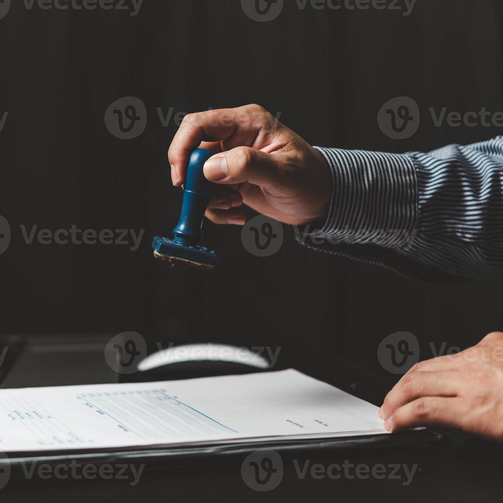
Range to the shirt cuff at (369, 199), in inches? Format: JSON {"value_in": 30.1}
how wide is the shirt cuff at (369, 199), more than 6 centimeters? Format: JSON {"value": true}
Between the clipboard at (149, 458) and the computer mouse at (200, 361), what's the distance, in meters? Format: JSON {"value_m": 0.252}
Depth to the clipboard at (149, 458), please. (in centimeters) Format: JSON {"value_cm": 54.3}
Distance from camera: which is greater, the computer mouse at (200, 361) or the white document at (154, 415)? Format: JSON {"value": "computer mouse"}
